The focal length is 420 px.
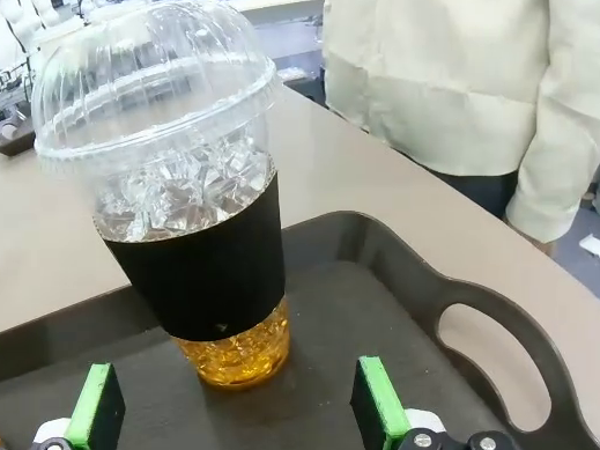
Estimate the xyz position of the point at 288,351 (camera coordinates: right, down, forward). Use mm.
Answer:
(-6, 70, 225)

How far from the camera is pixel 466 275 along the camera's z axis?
258 millimetres

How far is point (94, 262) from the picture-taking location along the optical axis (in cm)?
32.0

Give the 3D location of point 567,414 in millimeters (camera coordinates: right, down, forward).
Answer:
(119, 81, 144)

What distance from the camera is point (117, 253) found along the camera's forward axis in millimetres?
138

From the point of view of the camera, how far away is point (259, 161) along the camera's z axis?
13.7 cm

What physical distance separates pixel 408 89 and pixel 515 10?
167 millimetres

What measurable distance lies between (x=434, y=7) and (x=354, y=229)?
31.7 centimetres

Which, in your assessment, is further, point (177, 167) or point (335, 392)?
point (335, 392)

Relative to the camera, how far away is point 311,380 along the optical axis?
0.681 feet

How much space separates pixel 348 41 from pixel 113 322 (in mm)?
484

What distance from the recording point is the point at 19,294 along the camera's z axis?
11.69 inches

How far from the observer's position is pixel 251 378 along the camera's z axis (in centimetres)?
20.1

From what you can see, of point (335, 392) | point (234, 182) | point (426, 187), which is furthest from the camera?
point (426, 187)

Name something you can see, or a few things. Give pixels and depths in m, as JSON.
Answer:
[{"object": "dome cup", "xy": [189, 206], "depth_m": 0.124}]

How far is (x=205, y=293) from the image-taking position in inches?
5.78

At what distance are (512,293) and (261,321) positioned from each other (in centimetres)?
16.5

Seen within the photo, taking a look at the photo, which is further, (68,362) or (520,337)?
(68,362)
